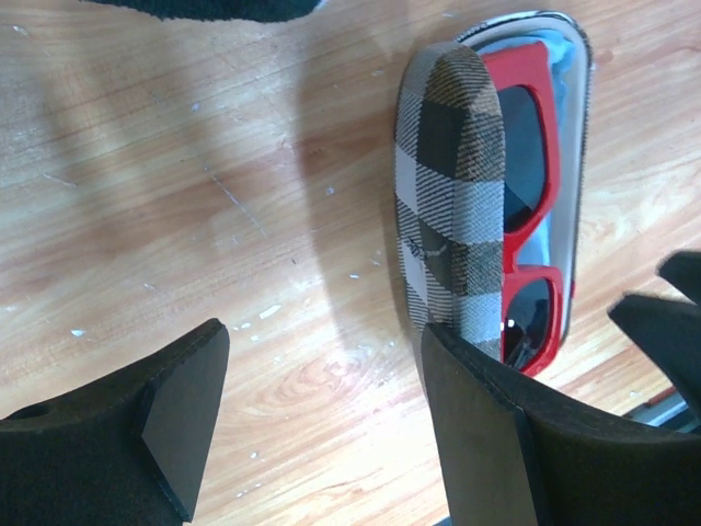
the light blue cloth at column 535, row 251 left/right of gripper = right
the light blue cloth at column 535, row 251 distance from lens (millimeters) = 182
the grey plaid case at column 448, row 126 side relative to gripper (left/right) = right
